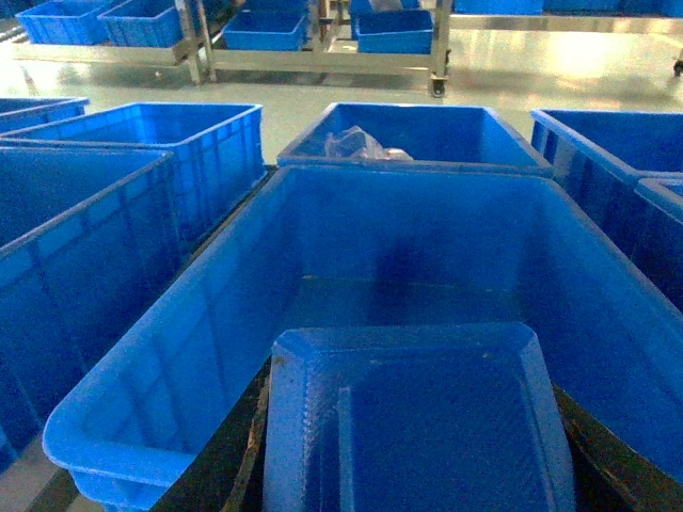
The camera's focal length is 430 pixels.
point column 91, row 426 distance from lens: 19 cm
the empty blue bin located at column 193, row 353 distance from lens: 29 cm
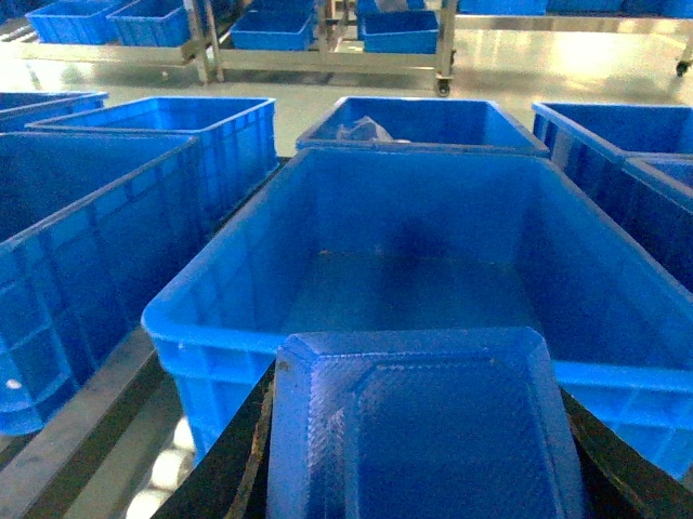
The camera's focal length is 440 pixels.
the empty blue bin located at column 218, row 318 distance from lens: 32 cm
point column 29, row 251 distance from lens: 34 cm
